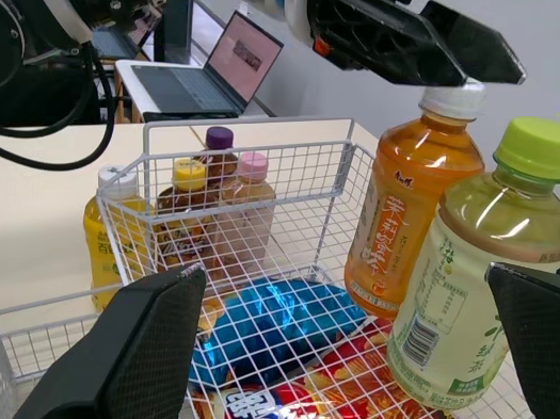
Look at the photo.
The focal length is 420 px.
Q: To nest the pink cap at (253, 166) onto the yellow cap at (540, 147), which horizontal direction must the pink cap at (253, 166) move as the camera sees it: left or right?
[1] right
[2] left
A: 1
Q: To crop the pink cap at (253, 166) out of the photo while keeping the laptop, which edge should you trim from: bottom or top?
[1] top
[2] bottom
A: 2
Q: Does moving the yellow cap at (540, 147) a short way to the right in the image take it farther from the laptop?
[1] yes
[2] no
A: 1
